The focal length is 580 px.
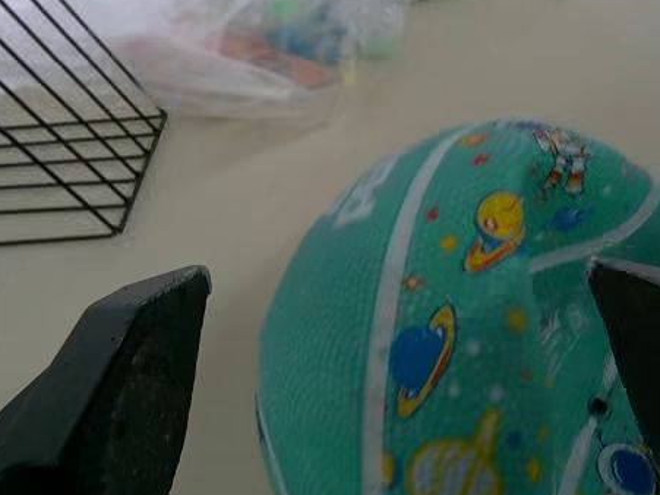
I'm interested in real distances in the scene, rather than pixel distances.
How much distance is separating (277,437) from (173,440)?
5.5 centimetres

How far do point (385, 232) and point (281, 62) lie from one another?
38.5 centimetres

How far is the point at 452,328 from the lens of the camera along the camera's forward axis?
4.73 inches

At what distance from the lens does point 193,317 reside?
0.314 ft

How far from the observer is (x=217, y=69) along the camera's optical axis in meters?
0.476

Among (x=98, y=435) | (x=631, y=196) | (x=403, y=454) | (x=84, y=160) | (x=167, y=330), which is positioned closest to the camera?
(x=98, y=435)

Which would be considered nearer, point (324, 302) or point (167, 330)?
point (167, 330)

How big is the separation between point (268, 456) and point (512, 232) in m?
0.078

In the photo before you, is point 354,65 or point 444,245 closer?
point 444,245

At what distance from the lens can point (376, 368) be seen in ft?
0.395

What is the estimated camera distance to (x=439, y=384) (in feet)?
0.383

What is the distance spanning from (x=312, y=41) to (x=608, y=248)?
1.311ft

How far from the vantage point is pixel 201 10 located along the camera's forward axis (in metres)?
0.555

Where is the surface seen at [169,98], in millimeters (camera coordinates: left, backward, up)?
(128, -454, 118)

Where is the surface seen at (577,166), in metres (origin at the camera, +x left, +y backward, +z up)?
(-0.065, -0.148, 0.021)

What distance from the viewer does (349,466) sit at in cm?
11.9

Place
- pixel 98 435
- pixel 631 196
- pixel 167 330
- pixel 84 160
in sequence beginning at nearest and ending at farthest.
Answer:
pixel 98 435
pixel 167 330
pixel 631 196
pixel 84 160

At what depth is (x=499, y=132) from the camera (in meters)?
0.147

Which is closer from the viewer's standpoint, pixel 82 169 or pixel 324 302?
pixel 324 302

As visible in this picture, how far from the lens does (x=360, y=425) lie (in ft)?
0.390

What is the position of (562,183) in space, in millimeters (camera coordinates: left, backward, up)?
(-60, -146, 16)

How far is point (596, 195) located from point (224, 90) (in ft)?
1.182

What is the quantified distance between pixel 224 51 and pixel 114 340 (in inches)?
18.39
